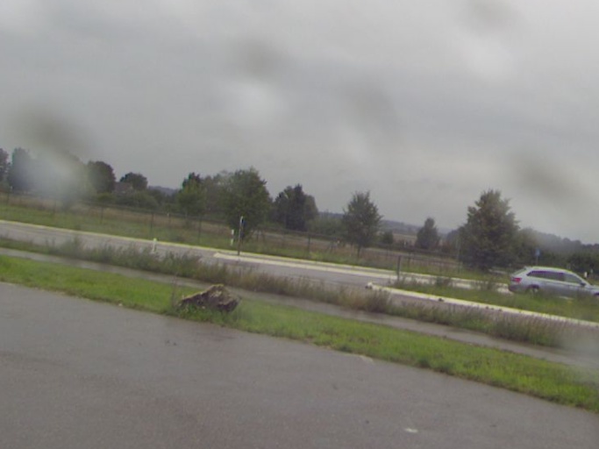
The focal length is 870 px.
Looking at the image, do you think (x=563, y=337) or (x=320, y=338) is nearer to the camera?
(x=320, y=338)

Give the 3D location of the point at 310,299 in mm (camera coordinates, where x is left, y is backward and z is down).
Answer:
(-397, -26786, 2237)

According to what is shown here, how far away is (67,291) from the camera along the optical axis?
1309cm

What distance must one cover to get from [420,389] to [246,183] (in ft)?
149

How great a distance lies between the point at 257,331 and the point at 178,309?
53.3 inches

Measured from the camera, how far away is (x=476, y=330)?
23.4m

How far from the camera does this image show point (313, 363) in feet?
29.2

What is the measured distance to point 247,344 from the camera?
9849 millimetres

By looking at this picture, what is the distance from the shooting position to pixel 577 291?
36.3 meters

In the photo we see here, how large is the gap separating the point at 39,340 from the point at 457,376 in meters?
4.21

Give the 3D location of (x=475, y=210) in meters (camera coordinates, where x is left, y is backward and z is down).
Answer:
(-11.86, -56.95, -0.95)

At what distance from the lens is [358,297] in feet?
83.4

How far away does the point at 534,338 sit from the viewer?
871 inches

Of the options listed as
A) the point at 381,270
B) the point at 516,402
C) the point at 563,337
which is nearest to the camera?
the point at 516,402

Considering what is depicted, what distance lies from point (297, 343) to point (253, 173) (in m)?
43.5

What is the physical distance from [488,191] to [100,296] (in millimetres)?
47811

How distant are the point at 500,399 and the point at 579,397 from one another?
92 centimetres

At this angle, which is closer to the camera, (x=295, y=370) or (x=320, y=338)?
(x=295, y=370)

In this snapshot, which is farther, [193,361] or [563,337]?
[563,337]

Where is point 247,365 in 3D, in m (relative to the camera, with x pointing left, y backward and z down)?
(0.48, -8.48, 1.31)

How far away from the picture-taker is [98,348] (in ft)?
28.2

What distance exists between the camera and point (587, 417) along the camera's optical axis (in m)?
7.66

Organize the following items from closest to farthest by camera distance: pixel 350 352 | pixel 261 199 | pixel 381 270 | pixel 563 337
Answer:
pixel 350 352 → pixel 563 337 → pixel 381 270 → pixel 261 199
